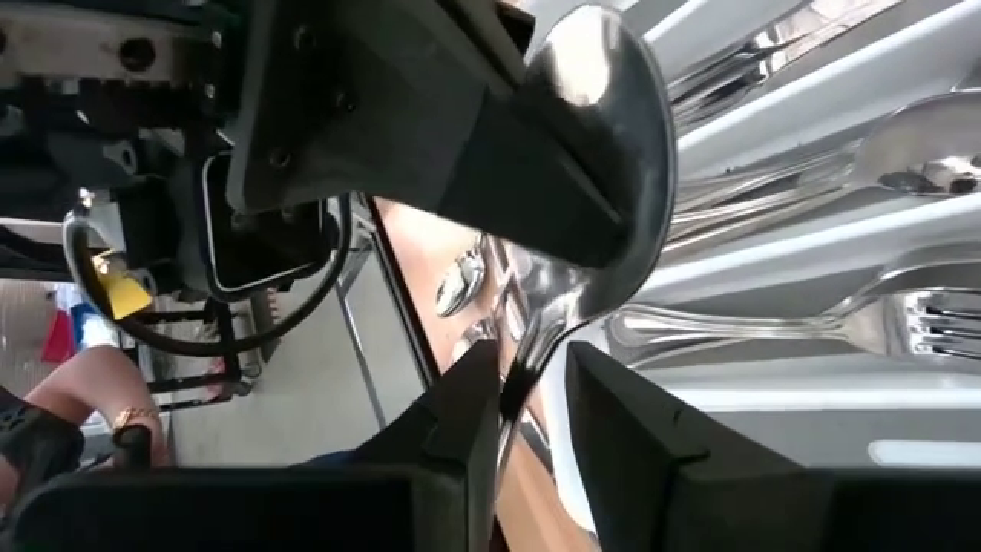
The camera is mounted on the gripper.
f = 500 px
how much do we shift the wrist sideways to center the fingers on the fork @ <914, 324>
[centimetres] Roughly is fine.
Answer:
15 centimetres right, roughly.
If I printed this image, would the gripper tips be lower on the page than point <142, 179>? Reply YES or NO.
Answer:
YES.
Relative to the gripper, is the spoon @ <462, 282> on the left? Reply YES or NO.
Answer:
YES
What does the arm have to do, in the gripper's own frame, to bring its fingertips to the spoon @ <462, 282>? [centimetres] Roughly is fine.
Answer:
You'd move 3 centimetres left, 9 centimetres down and 28 centimetres forward.
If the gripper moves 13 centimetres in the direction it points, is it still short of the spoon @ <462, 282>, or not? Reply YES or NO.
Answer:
YES
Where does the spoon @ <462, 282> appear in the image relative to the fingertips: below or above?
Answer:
In the image, the spoon @ <462, 282> is above the fingertips.
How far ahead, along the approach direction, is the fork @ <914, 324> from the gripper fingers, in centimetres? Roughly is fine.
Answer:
Roughly 7 centimetres.
